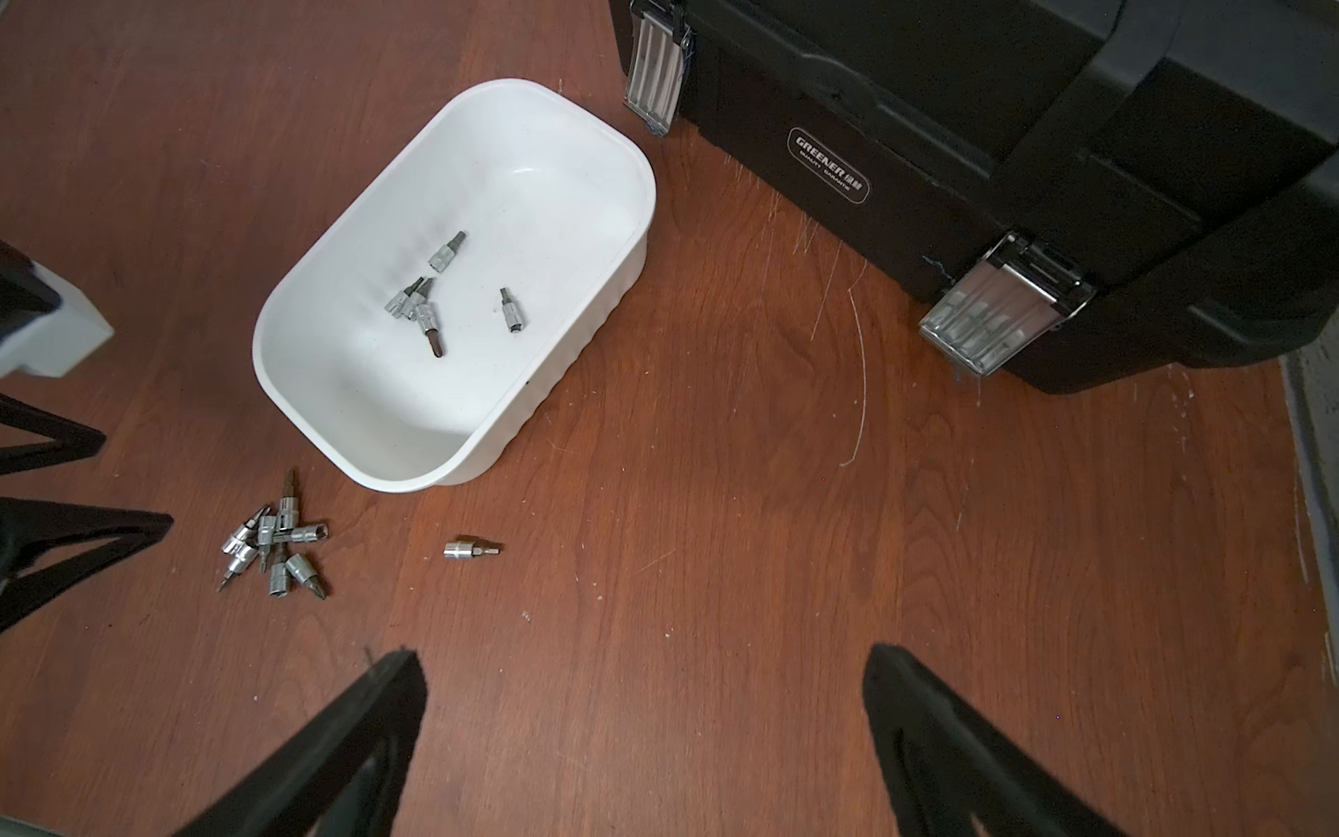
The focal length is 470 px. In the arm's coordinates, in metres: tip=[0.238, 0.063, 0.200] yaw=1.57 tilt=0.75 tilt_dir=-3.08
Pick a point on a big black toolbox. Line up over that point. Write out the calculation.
Big black toolbox: at (1016, 144)
Spot straight below the gripper: (671, 602)
Gap right in the picture ≈ 0.148 m
Gap up in the picture ≈ 0.179 m
Picture right, in the arm's axes = (cos(yaw), sin(yaw)) = (cos(1.57), sin(1.57)) = (0.001, 1.000)
Picture up, in the arm's axes = (-sin(yaw), cos(yaw)) = (-1.000, 0.001)
Move = gap right * picture right + gap up * picture up = 0.148 * (0.001, 1.000) + 0.179 * (-1.000, 0.001) = (-0.179, 0.148) m
Target = tip + move = (0.238, 0.063) + (-0.179, 0.148) = (0.059, 0.211) m
Distance to move = sqrt((-0.179)^2 + 0.148^2) = 0.232 m
Lined up already (within 0.02 m)? 0.232 >= 0.02, so no
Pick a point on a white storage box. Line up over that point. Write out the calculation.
White storage box: at (406, 392)
Spot straight below the gripper: (671, 602)
Gap right in the picture ≈ -0.182 m
Gap up in the picture ≈ 0.124 m
Picture right, in the arm's axes = (cos(yaw), sin(yaw)) = (cos(1.57), sin(1.57)) = (0.001, 1.000)
Picture up, in the arm's axes = (-sin(yaw), cos(yaw)) = (-1.000, 0.001)
Move = gap right * picture right + gap up * picture up = -0.182 * (0.001, 1.000) + 0.124 * (-1.000, 0.001) = (-0.124, -0.182) m
Target = tip + move = (0.238, 0.063) + (-0.124, -0.182) = (0.114, -0.119) m
Distance to move = sqrt((-0.124)^2 + (-0.182)^2) = 0.220 m
Lined up already (within 0.02 m)? 0.220 >= 0.02, so no
